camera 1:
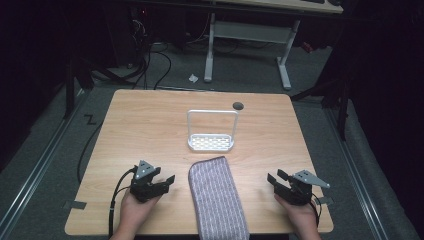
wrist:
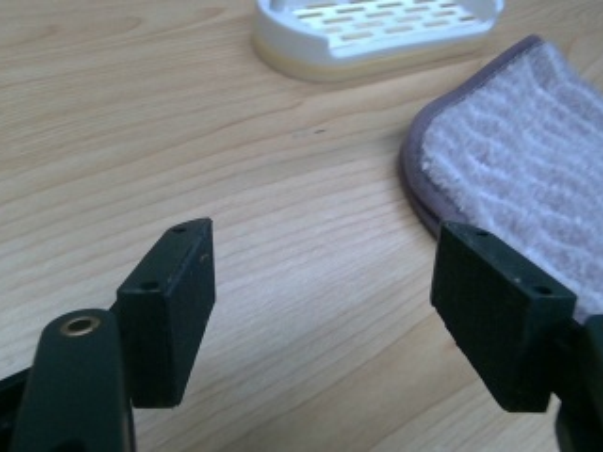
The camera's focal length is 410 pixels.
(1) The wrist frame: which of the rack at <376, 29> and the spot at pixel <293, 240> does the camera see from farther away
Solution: the rack at <376, 29>
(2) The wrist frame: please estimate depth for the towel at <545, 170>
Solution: approximately 8 in
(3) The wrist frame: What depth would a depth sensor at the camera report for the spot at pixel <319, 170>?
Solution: approximately 7 in
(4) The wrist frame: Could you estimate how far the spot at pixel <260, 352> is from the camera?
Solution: approximately 5 in
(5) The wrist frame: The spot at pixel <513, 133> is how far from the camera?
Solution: approximately 9 in
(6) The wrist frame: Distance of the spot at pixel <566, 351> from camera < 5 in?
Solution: yes
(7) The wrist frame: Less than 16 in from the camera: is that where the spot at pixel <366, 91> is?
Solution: yes
